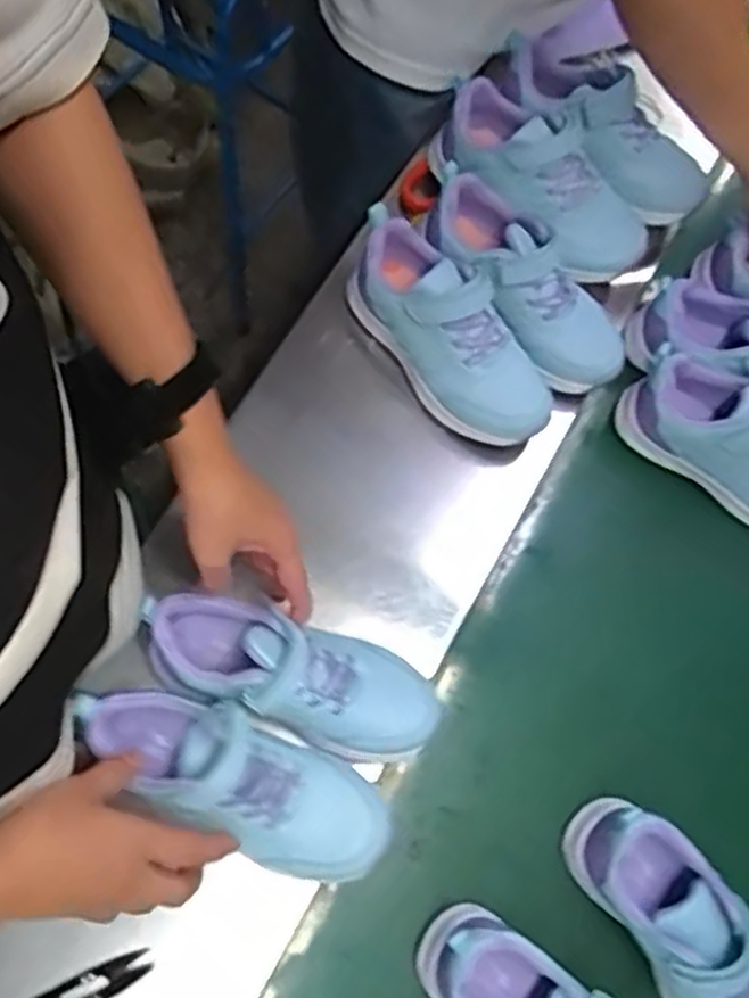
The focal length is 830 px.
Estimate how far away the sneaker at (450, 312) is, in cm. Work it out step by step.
Edge pixels: (370, 212), (540, 432)
Actual span across the view ≈ 22.2 cm
Span in pixels = √((540 − 370)² + (432 − 212)²) = 278 px
Distance = focal length × actual span / span in pixels = 830 × 22.2 / 278 = 66.3 cm
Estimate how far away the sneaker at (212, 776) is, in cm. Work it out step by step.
Edge pixels: (73, 702), (387, 848)
Actual span across the view ≈ 22.4 cm
Span in pixels = √((387 − 73)² + (848 − 702)²) = 346 px
Distance = focal length × actual span / span in pixels = 830 × 22.4 / 346 = 53.7 cm
